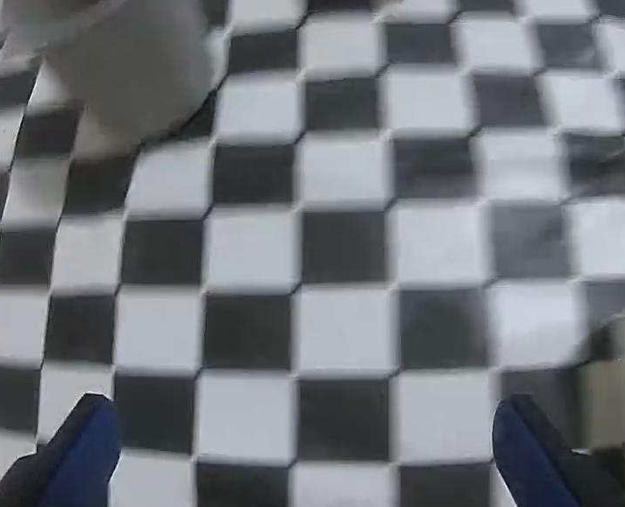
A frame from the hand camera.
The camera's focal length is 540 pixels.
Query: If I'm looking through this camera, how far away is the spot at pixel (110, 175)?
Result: I'd estimate 0.307 metres.
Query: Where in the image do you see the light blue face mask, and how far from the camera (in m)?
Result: I can't see the light blue face mask here.
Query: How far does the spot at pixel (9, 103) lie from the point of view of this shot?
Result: I'd say 0.337 metres.
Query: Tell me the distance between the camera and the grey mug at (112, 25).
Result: The depth is 0.219 metres.
